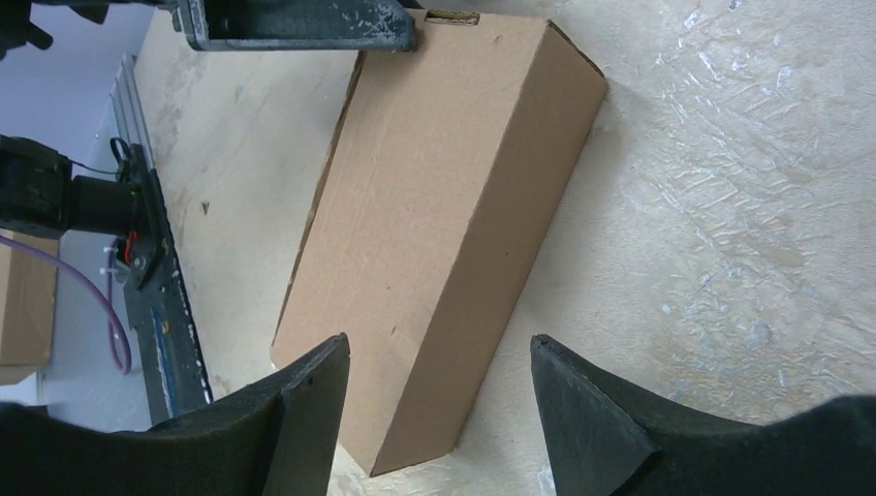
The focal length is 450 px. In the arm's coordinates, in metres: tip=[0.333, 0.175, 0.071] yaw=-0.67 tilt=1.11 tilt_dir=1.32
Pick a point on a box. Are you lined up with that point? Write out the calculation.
Box: at (443, 186)
Spot straight below the gripper: (529, 330)
Gap right in the image ≈ -0.006 m
Gap up in the image ≈ 0.054 m
Image right, in the arm's axes = (cos(yaw), sin(yaw)) = (cos(-0.67), sin(-0.67)) = (0.784, -0.621)
Image up, in the arm's axes = (-sin(yaw), cos(yaw)) = (0.621, 0.784)
Move = gap right * image right + gap up * image up = -0.006 * (0.784, -0.621) + 0.054 * (0.621, 0.784) = (0.029, 0.046) m
New position = tip + move = (0.333, 0.175) + (0.029, 0.046) = (0.362, 0.221) m
Length of the move = sqrt(0.029^2 + 0.046^2) = 0.054 m
Lined up (within 0.02 m)? 0.054 >= 0.02, so no
